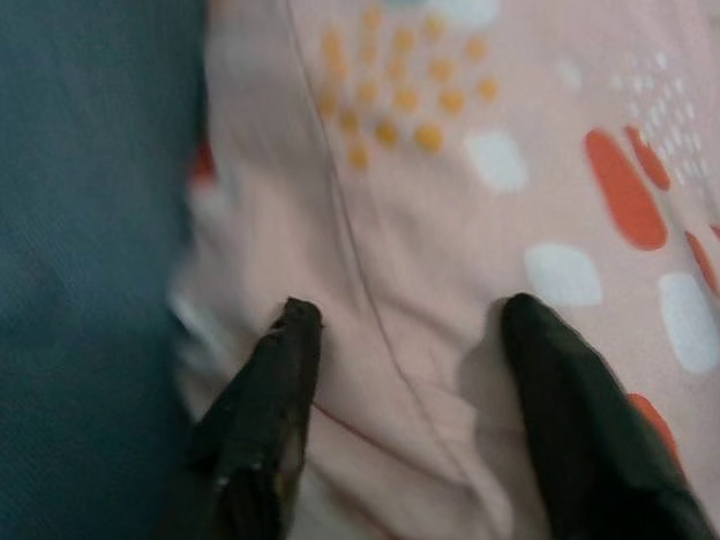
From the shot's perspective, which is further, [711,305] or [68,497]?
[711,305]

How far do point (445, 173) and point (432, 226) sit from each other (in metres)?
0.014

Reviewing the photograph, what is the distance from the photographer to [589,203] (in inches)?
4.82

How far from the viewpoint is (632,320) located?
11.5 cm

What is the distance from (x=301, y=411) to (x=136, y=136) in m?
0.105

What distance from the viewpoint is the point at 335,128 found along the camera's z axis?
0.394ft

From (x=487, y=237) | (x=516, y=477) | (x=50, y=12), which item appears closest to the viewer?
(x=516, y=477)

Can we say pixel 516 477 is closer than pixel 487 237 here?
Yes

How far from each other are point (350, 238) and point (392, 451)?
0.048 metres

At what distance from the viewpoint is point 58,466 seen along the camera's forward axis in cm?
10.2

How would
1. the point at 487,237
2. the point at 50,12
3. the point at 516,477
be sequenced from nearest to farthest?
the point at 516,477, the point at 487,237, the point at 50,12

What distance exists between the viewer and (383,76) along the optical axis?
11.9cm

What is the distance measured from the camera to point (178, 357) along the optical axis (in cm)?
12.8

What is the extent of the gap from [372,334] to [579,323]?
50 millimetres

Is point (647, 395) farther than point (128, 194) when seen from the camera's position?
No

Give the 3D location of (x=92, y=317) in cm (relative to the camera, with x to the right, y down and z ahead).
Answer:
(-6.7, 1.2, 11.7)

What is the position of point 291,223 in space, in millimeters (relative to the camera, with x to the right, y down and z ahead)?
(-18, -12, 120)

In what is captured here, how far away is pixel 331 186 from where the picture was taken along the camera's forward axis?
0.118 m

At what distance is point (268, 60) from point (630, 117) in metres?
0.118

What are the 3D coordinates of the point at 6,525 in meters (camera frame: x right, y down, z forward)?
(-0.068, 0.049, 0.091)

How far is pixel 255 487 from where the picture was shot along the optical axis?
0.220ft

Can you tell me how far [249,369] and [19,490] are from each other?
0.057 m

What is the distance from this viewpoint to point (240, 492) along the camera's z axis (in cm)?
6.5
